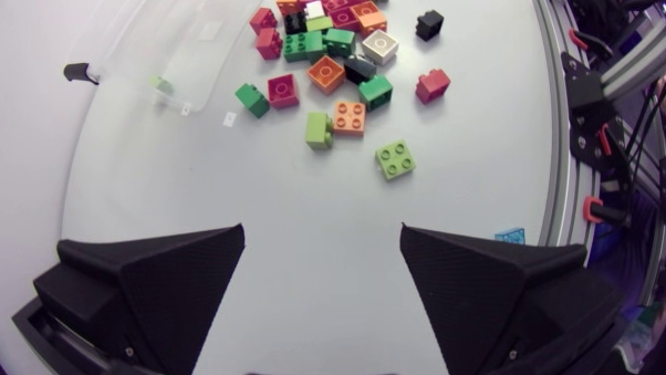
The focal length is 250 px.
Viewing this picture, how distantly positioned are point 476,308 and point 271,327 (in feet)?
0.874

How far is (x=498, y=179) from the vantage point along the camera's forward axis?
0.798 feet

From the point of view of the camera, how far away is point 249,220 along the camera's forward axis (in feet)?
0.900

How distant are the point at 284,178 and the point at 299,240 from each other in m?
0.070

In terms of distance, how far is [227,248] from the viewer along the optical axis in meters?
0.089

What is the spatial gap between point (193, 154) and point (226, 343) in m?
0.257

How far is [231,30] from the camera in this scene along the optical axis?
0.309 m

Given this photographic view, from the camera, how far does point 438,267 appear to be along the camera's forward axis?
7.8 centimetres

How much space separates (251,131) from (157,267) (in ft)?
0.851

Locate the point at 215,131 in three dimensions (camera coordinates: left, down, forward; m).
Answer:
(0.152, -0.071, 0.293)

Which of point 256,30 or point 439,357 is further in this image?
point 256,30

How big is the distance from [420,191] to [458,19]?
25.9 centimetres

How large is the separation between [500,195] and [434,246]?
8.76 inches

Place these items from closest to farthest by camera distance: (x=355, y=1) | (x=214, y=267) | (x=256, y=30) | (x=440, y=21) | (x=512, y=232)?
(x=214, y=267)
(x=512, y=232)
(x=440, y=21)
(x=355, y=1)
(x=256, y=30)

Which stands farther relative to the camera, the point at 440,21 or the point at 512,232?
the point at 440,21

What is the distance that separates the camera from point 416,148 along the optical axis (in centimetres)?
25.9

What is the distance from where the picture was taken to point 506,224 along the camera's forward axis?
237 mm

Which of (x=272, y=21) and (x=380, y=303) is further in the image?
(x=272, y=21)

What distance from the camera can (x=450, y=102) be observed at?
0.849 ft

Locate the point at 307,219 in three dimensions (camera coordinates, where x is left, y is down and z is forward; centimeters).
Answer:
(2.8, 3.5, 26.6)

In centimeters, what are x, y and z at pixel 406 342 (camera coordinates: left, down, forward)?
(-8.4, 17.7, 23.7)

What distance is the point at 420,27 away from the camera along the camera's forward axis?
0.254 metres

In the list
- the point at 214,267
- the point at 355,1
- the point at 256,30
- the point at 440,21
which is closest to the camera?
the point at 214,267
